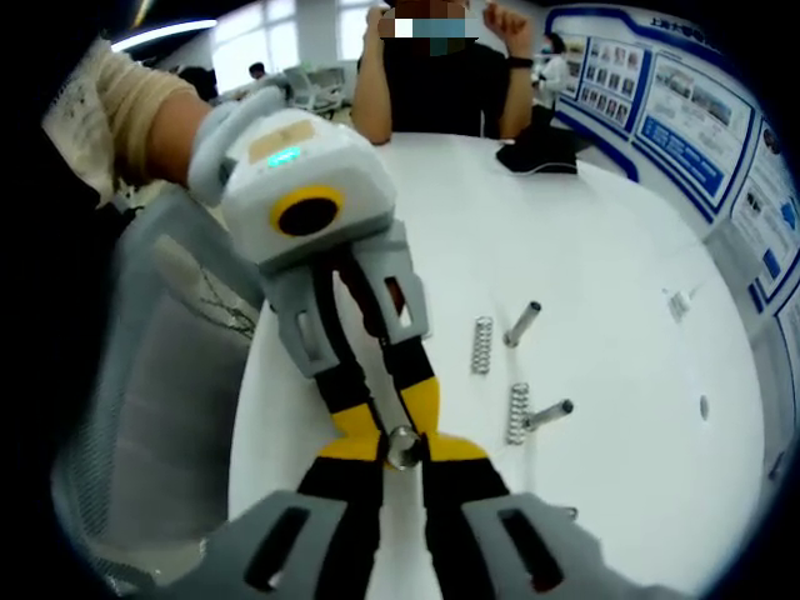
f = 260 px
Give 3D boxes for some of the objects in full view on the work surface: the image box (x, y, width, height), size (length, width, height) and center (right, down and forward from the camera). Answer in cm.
metal pin: [524, 400, 50, 31], [1.4, 1.1, 5.8], [10.7, 8.6, 16.0] cm
metal pin: [504, 301, 37, 47], [1.2, 1.1, 5.8], [10.2, 2.3, 20.6] cm

